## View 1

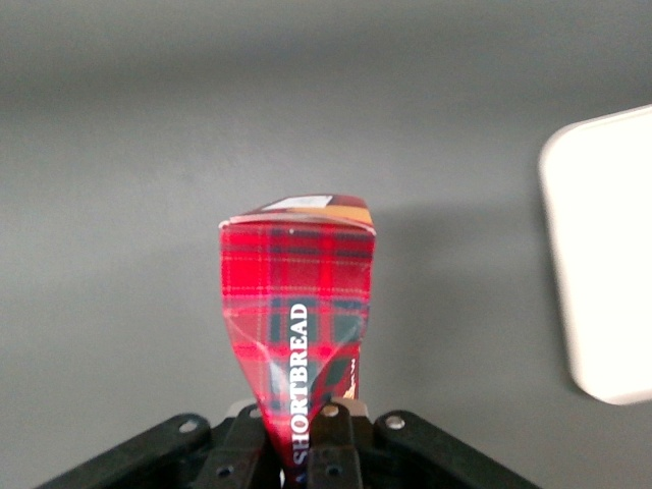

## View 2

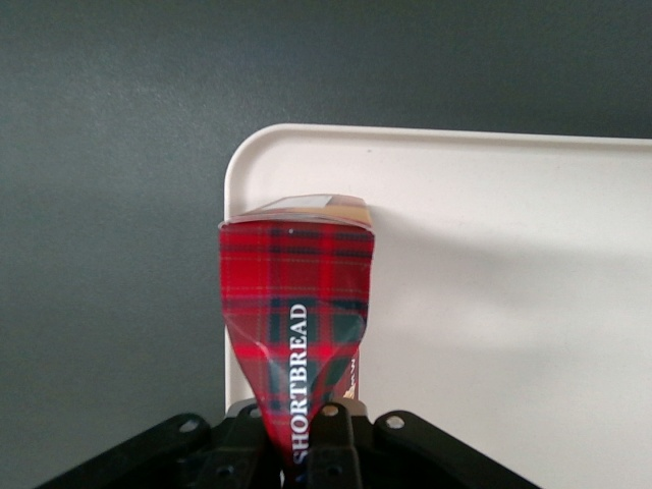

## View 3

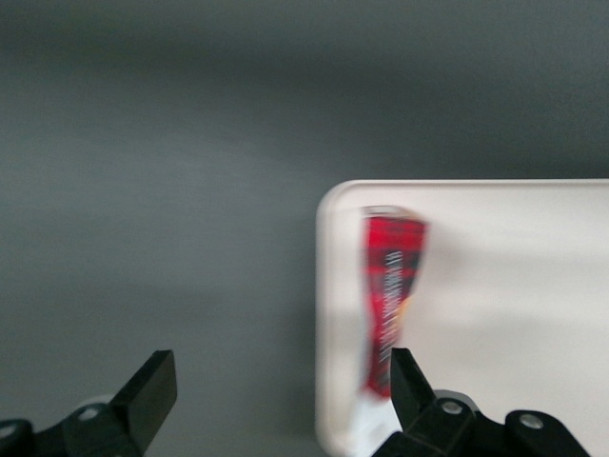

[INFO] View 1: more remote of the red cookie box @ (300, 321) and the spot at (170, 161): The spot at (170, 161)
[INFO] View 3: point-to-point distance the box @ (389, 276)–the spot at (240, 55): 235 millimeters
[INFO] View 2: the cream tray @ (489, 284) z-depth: 224 millimeters
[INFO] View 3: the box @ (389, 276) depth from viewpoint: 255 millimeters
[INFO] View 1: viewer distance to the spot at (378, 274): 378 millimeters
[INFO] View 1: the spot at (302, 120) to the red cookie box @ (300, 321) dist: 286 millimeters
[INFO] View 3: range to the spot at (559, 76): 310 millimeters
